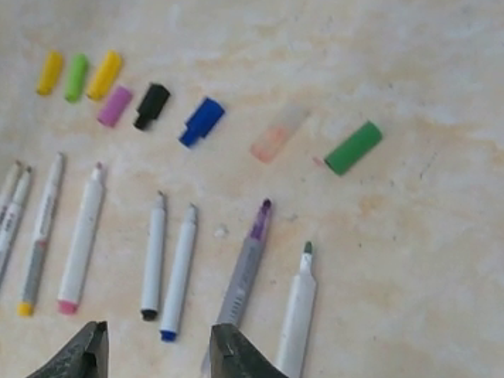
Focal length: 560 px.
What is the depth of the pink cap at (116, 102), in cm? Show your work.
Real span ≈ 3.3 cm
Endpoints: (103, 125), (126, 88)
Span in the image = √((126 - 103)² + (125 - 88)²) = 44 px
Depth = focal length · real span / span in the image = 560 · 3.3 / 44 = 42.0 cm
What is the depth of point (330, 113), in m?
0.315
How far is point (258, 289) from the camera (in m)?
0.297
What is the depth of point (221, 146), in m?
0.349
